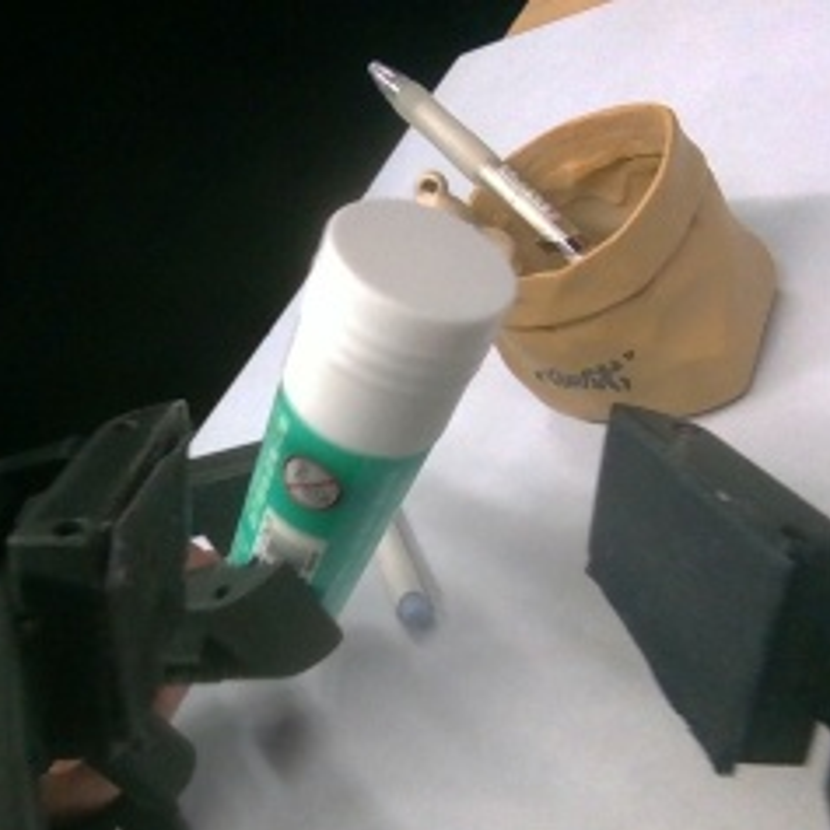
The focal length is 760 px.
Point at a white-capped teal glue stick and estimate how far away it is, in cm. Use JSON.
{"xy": [407, 288], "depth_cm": 9.0}
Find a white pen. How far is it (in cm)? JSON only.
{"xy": [407, 96], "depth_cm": 25.0}
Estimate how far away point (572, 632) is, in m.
0.23
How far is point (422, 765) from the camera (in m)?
0.24
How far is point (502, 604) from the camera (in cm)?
25.3
